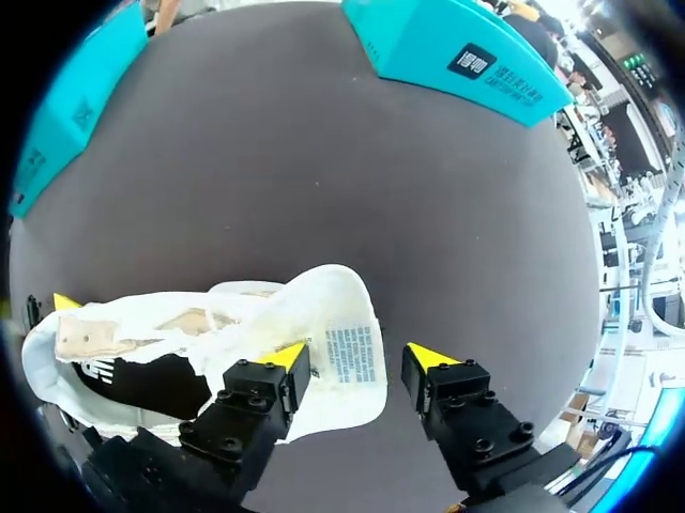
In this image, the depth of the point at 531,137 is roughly 29.8 cm.
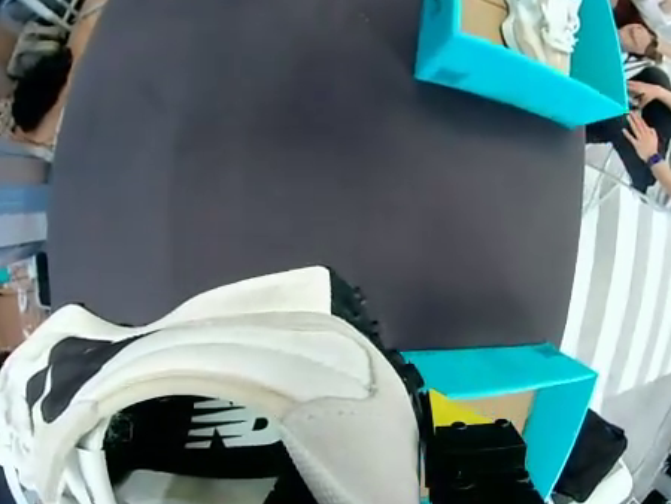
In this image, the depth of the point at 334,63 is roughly 39.5 cm.
